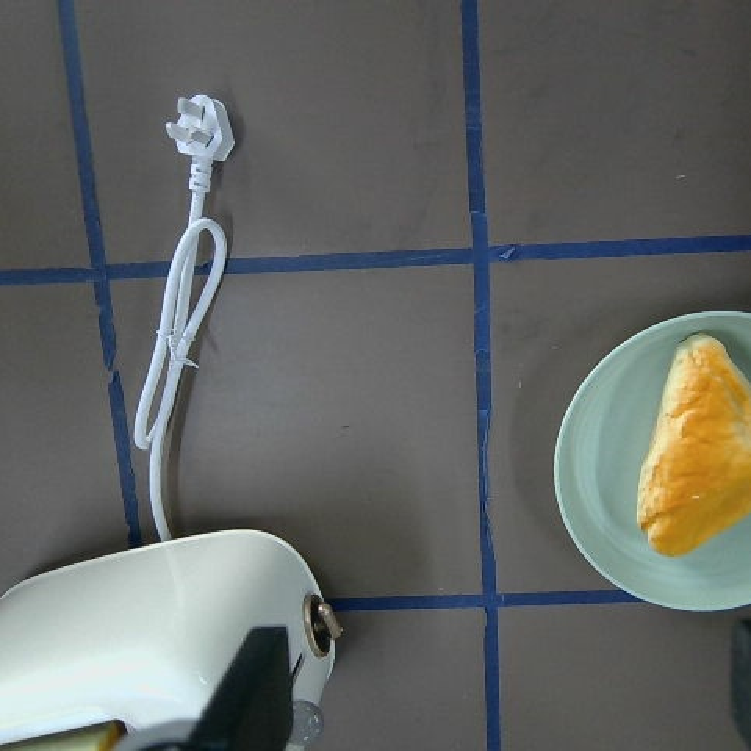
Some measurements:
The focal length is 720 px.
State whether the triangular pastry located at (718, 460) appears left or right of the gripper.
Right.
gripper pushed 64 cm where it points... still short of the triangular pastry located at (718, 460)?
No.
